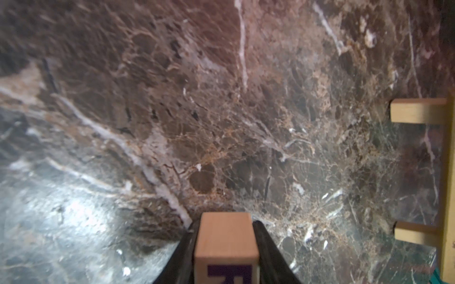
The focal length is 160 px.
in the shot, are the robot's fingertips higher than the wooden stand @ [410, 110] No.
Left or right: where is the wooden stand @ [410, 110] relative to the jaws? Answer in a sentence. Relative to the end effector, the wooden stand @ [410, 110] falls on the right.
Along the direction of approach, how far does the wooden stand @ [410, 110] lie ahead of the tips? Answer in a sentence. The axial distance from the jaws to the wooden stand @ [410, 110] is 0.088 metres.
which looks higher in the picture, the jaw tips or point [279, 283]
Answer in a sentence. The jaw tips are higher in the picture.
